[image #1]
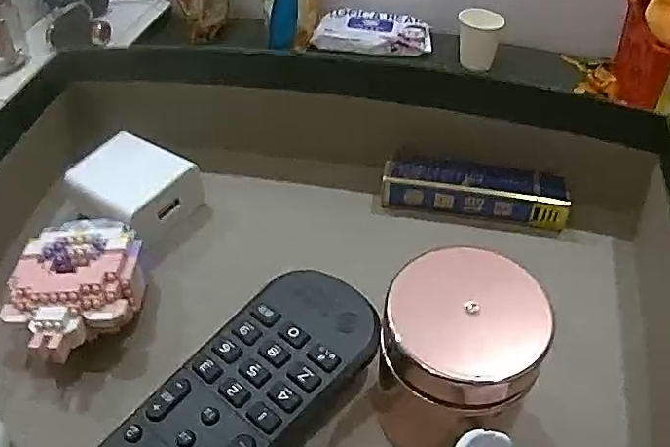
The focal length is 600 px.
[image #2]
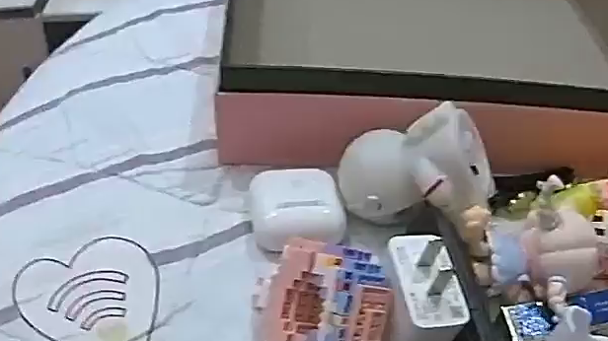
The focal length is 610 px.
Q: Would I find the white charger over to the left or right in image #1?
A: left
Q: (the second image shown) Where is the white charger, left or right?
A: right
